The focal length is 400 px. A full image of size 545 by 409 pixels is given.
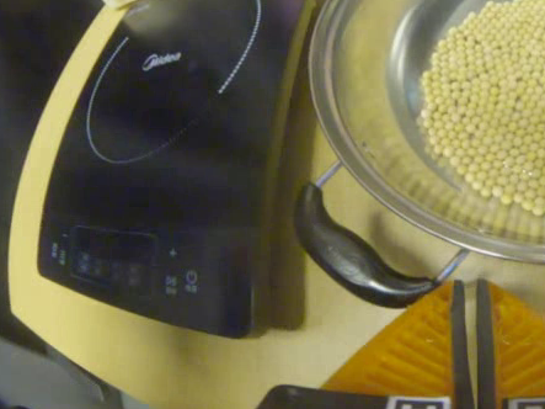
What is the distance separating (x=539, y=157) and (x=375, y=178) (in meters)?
0.099

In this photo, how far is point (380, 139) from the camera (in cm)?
20.4

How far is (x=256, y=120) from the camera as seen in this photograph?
23.9cm

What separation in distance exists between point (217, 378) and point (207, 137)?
0.184 m

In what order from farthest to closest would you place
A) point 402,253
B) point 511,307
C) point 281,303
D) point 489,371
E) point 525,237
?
point 281,303 → point 402,253 → point 525,237 → point 511,307 → point 489,371

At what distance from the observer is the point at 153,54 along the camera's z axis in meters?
0.321

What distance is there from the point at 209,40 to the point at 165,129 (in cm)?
8.7

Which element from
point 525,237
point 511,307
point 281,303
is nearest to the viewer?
point 511,307

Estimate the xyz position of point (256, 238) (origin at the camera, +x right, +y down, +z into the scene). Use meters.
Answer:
(-0.009, 0.020, 0.214)

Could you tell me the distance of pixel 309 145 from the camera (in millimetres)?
265

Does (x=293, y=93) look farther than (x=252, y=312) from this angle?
Yes

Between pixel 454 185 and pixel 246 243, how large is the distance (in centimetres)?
11.9

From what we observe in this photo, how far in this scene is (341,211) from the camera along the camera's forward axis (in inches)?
9.50

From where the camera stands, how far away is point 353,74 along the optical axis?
0.215 metres

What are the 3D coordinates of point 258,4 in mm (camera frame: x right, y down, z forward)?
(-25, -171, 279)

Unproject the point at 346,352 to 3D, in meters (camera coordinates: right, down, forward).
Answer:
(0.033, 0.097, 0.214)

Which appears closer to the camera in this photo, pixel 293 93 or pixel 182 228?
pixel 182 228

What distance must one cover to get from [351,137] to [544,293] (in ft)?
0.448

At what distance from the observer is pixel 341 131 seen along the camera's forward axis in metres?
0.188

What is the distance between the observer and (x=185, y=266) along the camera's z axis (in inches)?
9.08

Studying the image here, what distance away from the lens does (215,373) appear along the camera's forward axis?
260 mm

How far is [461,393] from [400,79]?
215 mm

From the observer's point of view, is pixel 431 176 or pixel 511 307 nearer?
pixel 511 307
